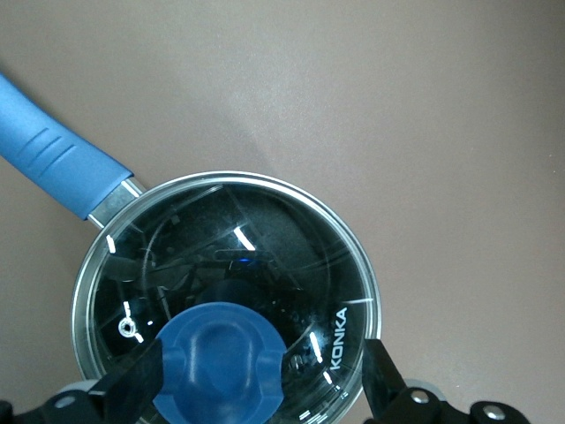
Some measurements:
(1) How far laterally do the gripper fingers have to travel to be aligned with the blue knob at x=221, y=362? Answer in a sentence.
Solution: To be in line with the blue knob at x=221, y=362, the fingertips should slide 18 mm to the left.
